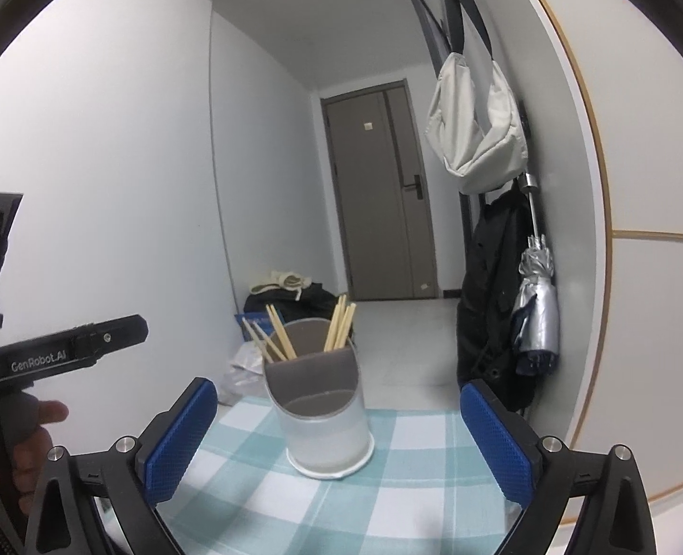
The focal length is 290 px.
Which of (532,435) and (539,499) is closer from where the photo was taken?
(539,499)

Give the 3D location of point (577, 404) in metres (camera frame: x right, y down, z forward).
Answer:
(0.322, 0.167, 0.274)

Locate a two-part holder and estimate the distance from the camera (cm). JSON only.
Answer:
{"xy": [321, 408], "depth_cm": 29.2}

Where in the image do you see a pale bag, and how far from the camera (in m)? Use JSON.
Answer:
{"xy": [472, 124], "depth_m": 0.461}

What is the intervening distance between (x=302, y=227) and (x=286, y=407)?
2039 millimetres

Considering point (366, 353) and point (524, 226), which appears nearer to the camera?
point (524, 226)

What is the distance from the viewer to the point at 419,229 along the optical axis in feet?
8.123

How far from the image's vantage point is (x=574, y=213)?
0.967ft

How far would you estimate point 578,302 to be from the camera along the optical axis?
30.4 centimetres

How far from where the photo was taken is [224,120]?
4.668 feet

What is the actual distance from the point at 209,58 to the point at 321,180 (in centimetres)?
154.0

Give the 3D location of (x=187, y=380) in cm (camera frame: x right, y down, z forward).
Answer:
(-68.8, 45.0, 111.9)

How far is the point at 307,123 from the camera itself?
2.395 meters

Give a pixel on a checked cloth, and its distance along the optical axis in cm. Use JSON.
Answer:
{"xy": [314, 513], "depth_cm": 24.0}

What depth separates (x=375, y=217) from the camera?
8.564 ft

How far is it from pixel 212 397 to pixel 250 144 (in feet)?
6.178

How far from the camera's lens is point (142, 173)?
0.963 meters

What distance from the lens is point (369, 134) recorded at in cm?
244.6

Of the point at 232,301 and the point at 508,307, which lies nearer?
the point at 508,307

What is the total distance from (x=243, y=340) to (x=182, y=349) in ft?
1.377
